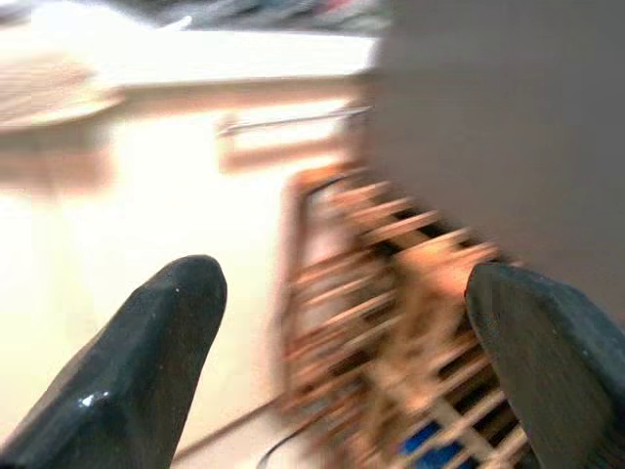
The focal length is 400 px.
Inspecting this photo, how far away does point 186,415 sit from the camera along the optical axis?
0.08 m

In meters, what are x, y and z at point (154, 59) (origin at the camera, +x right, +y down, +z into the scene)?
(-0.141, -0.153, 0.347)

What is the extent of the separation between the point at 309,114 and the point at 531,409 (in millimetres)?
447

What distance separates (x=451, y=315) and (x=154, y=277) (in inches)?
12.86

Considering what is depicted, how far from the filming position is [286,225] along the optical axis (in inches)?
22.40

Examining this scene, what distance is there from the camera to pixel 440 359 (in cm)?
41.6

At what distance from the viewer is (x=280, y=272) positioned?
24.71 inches

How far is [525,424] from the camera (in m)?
0.08

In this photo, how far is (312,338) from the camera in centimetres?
71.4

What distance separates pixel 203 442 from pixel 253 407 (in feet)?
0.39

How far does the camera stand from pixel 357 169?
0.51 meters

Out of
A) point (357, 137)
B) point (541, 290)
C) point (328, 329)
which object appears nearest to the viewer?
point (541, 290)

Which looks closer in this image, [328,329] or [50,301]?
[50,301]

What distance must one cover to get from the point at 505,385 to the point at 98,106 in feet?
1.21

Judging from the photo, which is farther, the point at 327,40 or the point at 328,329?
the point at 328,329

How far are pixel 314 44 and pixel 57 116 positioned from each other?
0.26m

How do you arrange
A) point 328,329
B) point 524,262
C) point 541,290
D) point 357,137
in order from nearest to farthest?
point 541,290 < point 524,262 < point 357,137 < point 328,329

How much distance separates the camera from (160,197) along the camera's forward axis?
0.43 m

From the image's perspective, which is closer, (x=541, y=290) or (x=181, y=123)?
(x=541, y=290)

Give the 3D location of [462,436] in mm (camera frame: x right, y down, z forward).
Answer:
(165, 227, 444)

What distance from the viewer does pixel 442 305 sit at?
367mm

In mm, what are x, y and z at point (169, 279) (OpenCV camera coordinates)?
(-29, 9, 79)

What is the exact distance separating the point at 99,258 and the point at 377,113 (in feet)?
1.15
